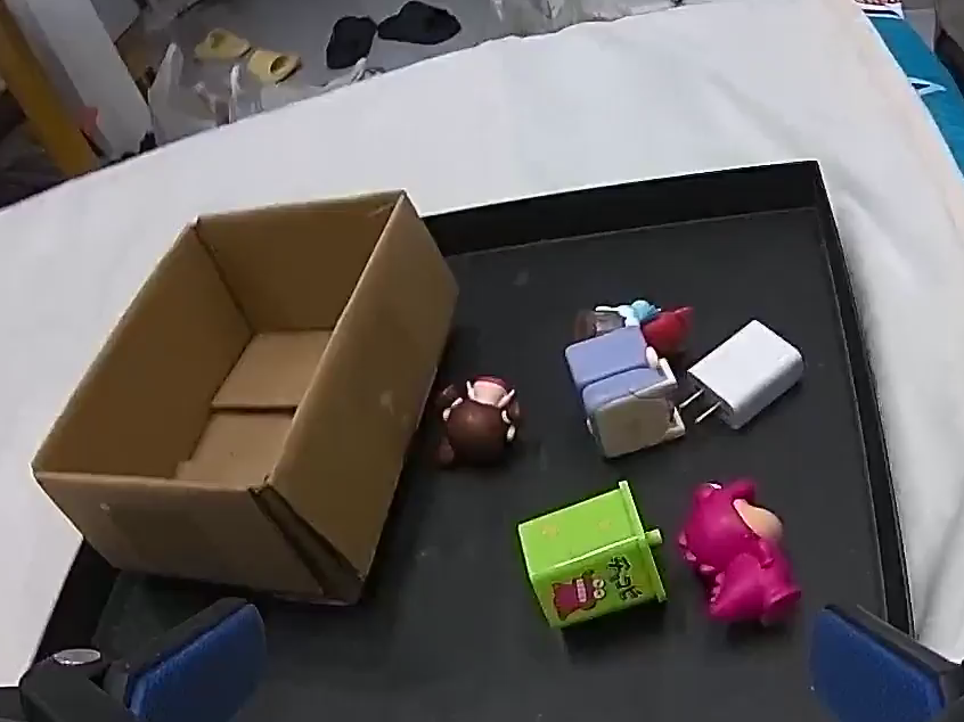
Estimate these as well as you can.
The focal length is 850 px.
Q1. Real dimensions only: which is smaller, the cardboard box at (235, 434) or the pink toy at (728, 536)?
A1. the pink toy

Q2. Which way must the black tray at (443, 675) move to reach the pink toy, left or right?
A2. right

Q3. Which direction, right or left, gets the black tray at (443, 675) over to the white charger block at (753, 367)?
A3. right

Q4. Direction check: does moving the cardboard box at (235, 434) to the brown-haired figurine mean going left or right in the image?
A4. right

